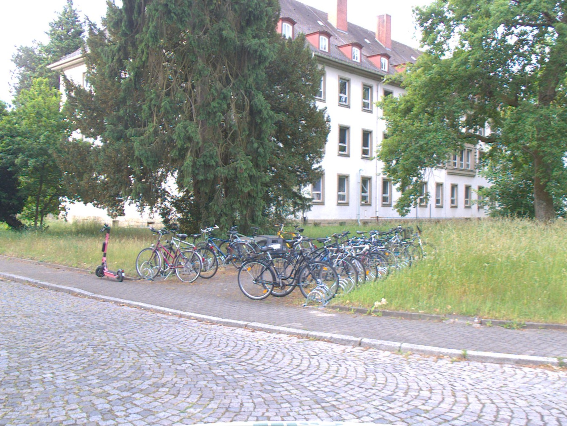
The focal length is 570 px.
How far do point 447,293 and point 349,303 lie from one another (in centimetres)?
159

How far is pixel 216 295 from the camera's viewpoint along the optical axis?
11.0m

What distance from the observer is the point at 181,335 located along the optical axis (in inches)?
300

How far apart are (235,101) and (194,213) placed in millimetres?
4385

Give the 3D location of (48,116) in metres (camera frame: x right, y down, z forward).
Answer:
(-10.43, -4.06, 25.10)

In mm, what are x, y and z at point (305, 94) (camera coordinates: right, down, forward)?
(836, -4300, 21874)

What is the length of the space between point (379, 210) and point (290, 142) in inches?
972

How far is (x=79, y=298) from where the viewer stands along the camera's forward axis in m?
11.2

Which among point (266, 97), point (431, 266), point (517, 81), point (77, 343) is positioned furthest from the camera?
point (517, 81)

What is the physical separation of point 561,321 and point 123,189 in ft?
47.5

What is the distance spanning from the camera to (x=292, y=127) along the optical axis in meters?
21.9

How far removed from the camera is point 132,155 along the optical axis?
726 inches

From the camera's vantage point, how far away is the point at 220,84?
19.5m

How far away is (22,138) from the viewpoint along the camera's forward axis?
24.3m

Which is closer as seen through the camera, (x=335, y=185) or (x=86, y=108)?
(x=86, y=108)

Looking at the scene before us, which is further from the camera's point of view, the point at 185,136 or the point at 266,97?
the point at 266,97

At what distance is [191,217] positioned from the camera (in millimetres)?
22246

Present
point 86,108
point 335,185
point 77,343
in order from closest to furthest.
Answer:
point 77,343, point 86,108, point 335,185

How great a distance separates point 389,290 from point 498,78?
2114cm

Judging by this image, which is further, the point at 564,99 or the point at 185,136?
the point at 564,99

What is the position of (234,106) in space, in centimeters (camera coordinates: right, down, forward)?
(-173, -357, 2013)

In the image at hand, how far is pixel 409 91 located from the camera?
30.4m

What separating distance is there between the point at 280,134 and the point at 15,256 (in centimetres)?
1091
